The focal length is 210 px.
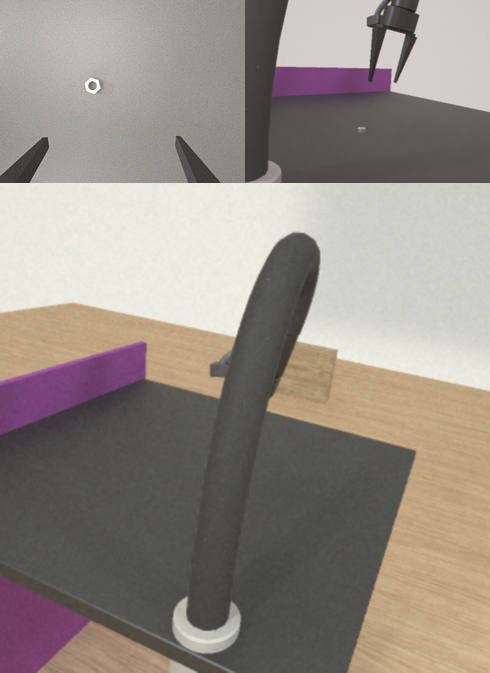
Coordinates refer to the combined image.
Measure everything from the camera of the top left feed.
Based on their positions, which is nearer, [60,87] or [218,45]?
[218,45]

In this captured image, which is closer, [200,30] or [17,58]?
[200,30]

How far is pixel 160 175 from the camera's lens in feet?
0.823

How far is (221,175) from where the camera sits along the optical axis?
24.5 centimetres

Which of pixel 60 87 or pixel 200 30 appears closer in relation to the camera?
pixel 200 30

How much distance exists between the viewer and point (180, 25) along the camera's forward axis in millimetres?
227

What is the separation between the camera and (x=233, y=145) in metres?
0.239

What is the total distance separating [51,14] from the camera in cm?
23.7

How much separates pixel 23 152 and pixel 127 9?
216 millimetres

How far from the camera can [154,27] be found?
22.9cm

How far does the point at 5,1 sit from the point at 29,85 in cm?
10.1

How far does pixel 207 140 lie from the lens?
24.1cm

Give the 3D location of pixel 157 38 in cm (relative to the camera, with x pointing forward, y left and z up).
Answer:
(23.1, -4.0, 6.0)

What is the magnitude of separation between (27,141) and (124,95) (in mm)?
135

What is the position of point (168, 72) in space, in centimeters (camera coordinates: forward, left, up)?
(23.4, -5.3, 2.2)

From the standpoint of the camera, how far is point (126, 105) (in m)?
0.243

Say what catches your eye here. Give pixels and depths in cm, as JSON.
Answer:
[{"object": "nut", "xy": [88, 87], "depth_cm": 23.8}]

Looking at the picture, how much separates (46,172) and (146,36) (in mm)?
209
